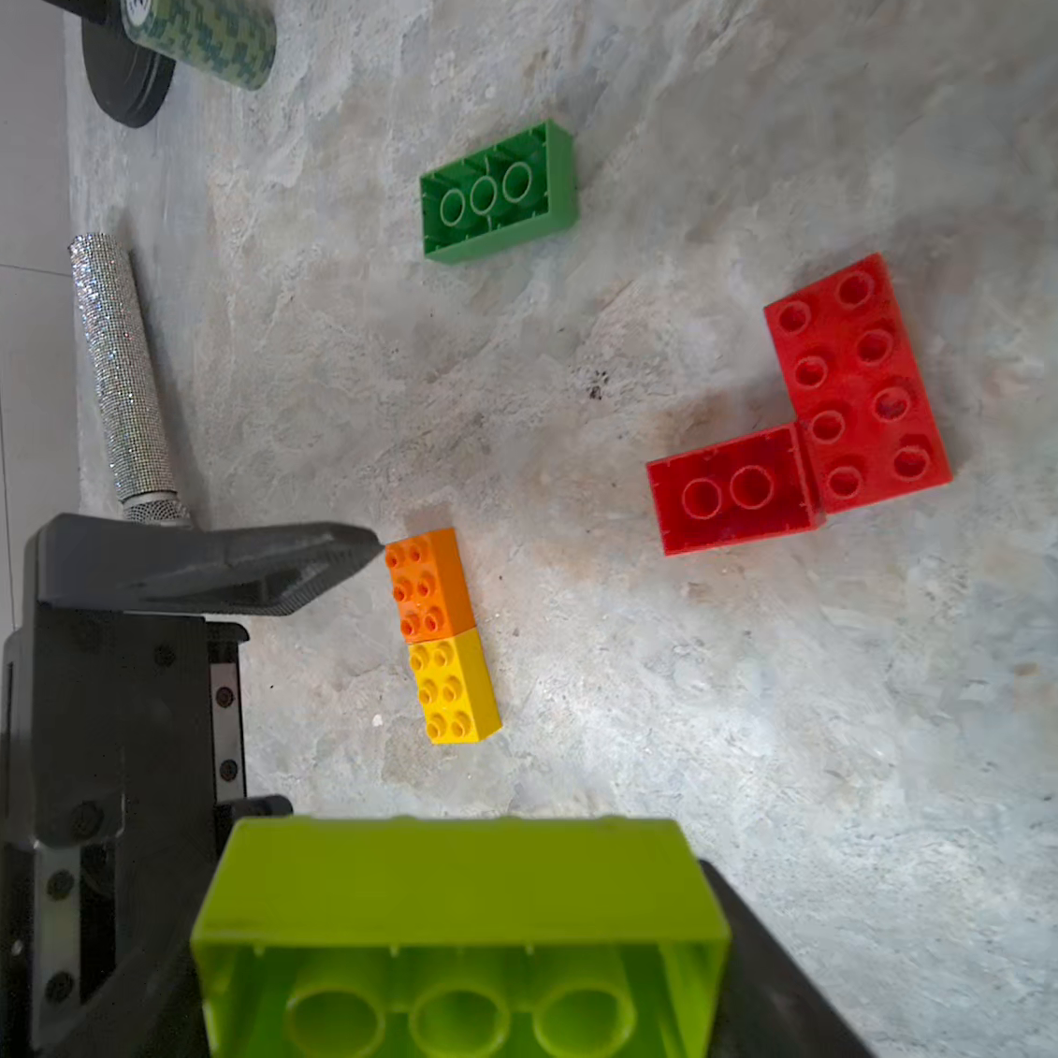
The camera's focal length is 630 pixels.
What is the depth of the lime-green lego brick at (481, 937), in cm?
6.9
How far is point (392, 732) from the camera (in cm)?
36.6
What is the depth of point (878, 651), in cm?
20.7
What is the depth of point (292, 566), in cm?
16.4
